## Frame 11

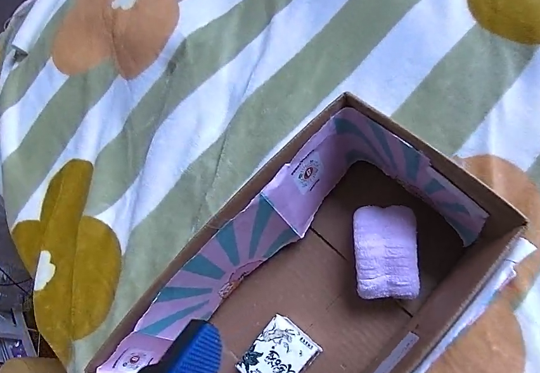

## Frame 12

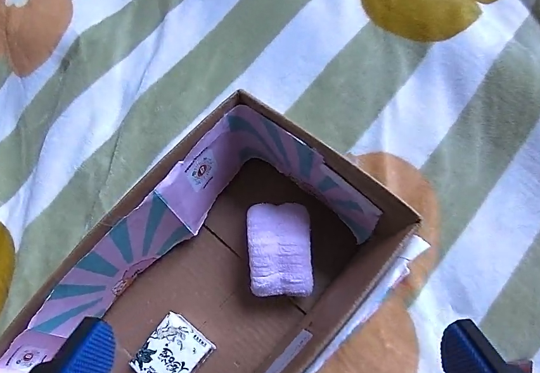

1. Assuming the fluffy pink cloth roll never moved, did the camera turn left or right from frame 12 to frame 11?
left
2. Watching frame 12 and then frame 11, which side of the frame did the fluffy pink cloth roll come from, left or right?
left
